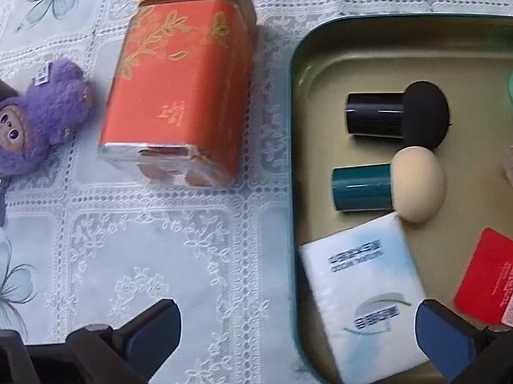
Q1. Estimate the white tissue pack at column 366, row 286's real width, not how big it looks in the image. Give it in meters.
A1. Around 0.049 meters across.

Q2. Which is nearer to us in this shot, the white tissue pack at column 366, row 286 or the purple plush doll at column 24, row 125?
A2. Should be the white tissue pack.

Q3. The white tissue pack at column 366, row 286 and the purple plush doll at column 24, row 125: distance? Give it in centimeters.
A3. They're about 23.7 centimeters apart.

